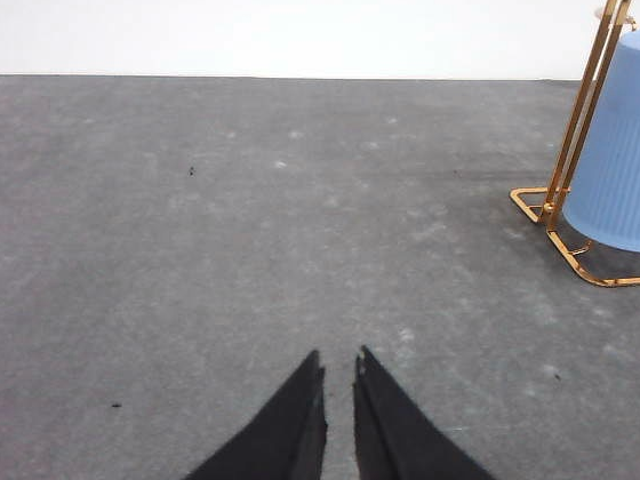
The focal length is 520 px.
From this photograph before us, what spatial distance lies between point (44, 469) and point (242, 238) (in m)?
0.188

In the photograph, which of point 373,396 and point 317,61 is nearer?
point 373,396

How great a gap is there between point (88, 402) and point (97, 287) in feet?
0.295

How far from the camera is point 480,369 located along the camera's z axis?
0.270 metres

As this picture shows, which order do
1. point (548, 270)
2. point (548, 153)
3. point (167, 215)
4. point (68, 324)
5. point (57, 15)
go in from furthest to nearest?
1. point (57, 15)
2. point (548, 153)
3. point (167, 215)
4. point (548, 270)
5. point (68, 324)

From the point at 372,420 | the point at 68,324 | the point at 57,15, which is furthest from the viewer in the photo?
the point at 57,15

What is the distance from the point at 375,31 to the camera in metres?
0.670

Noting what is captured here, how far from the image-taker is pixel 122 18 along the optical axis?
0.646 meters

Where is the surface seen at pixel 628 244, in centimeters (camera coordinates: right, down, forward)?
(17.9, 0.2, 29.8)

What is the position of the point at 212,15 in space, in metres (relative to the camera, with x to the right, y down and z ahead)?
(-0.133, -0.277, 0.650)

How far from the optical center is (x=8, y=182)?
0.430 m

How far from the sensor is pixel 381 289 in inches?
12.80

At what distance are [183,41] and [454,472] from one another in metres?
0.681

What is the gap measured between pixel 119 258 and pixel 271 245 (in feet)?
0.325

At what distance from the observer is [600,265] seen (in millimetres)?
351

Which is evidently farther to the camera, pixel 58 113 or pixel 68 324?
pixel 58 113

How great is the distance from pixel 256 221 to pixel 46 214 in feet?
0.501

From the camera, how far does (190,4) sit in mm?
642

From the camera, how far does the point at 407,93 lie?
2.168ft

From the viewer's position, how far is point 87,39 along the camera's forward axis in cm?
65.7

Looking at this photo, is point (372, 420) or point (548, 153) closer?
point (372, 420)

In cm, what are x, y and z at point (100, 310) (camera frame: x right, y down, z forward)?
(-12.6, 4.0, 30.3)

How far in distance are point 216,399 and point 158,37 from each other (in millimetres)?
546
